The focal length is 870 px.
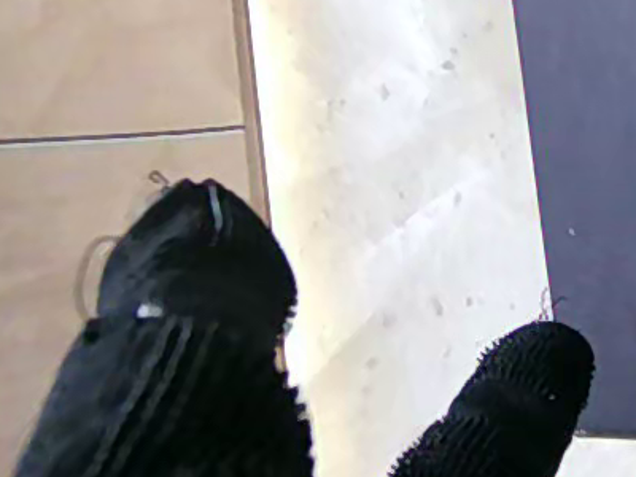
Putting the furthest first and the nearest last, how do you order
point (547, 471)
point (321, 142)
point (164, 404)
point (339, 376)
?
point (321, 142), point (339, 376), point (547, 471), point (164, 404)

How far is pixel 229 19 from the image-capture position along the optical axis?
535 millimetres

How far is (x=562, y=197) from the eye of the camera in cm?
20.2

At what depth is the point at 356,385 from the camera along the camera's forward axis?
0.438 m

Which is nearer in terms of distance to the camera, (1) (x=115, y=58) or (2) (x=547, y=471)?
(2) (x=547, y=471)

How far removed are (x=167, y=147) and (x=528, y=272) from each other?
0.209 m

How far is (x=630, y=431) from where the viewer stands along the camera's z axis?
0.181 m

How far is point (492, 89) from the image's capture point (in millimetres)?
530

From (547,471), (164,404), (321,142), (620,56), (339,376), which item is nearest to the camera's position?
(164,404)

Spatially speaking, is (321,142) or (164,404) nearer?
(164,404)

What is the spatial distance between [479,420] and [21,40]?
448mm

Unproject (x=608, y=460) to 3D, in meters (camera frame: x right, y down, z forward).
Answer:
(0.152, 0.116, 0.439)

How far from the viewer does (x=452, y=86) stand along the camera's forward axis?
52.9 centimetres

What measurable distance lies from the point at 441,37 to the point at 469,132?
2.88 inches

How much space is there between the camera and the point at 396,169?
1.631 feet

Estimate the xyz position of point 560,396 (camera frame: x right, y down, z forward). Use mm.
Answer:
(41, 26, 141)

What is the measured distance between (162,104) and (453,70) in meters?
0.174

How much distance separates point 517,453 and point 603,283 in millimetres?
71

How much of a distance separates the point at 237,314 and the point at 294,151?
16.27 inches

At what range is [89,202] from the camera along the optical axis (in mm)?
471

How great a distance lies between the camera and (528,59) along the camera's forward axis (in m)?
0.213

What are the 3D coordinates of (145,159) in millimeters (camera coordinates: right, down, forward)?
(-89, -43, 486)
